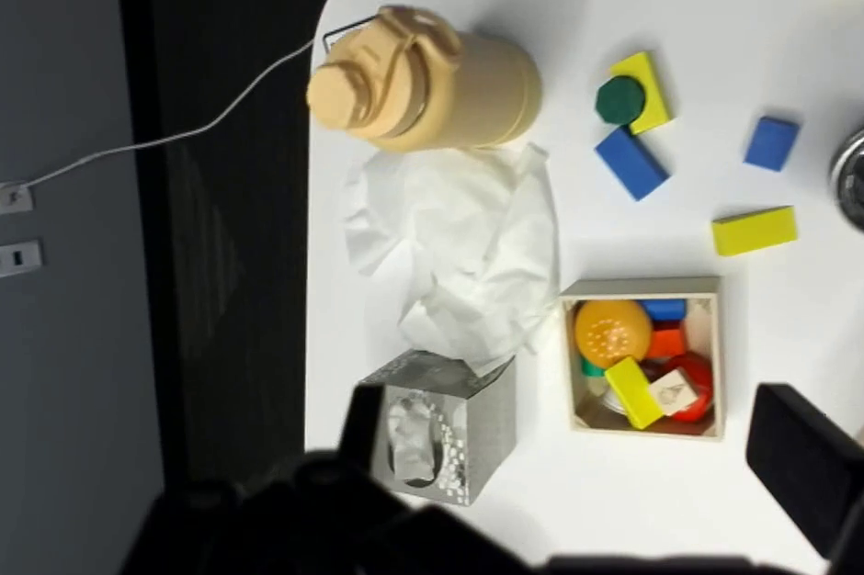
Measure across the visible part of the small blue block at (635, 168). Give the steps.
Physical size ≈ 6.1 cm
Edge pixels: (608, 135), (653, 189)
Size in the image = √((653 - 608)² + (189 - 135)²) = 70 px
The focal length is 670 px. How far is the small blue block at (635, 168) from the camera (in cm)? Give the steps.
Depth = focal length · physical size / size in the image = 670 · 6.1 / 70 = 58.4 cm
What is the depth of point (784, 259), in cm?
56.3
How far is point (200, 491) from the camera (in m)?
0.11
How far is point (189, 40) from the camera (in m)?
1.62
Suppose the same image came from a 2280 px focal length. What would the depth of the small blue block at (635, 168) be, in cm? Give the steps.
Depth = focal length · physical size / size in the image = 2280 · 6.1 / 70 = 198.7 cm
